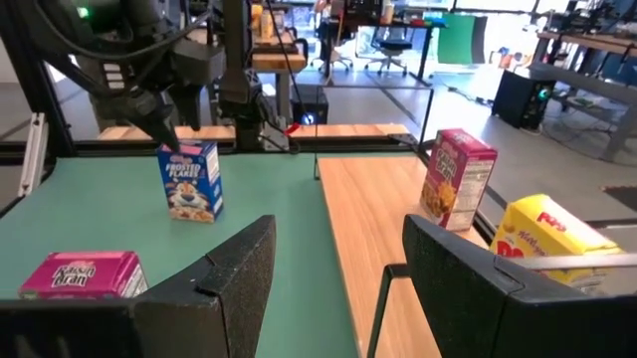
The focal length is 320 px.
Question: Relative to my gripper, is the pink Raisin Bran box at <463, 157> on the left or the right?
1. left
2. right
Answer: 2

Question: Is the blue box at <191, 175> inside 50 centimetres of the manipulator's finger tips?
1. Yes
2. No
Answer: 1

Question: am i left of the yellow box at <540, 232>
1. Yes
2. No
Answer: 1

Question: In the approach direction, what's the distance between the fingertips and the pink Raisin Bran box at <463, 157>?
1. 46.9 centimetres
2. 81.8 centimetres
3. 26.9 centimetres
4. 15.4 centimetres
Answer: 3

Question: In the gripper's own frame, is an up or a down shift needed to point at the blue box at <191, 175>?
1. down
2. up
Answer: 1

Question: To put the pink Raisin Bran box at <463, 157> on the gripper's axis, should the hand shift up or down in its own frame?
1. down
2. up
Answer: 1

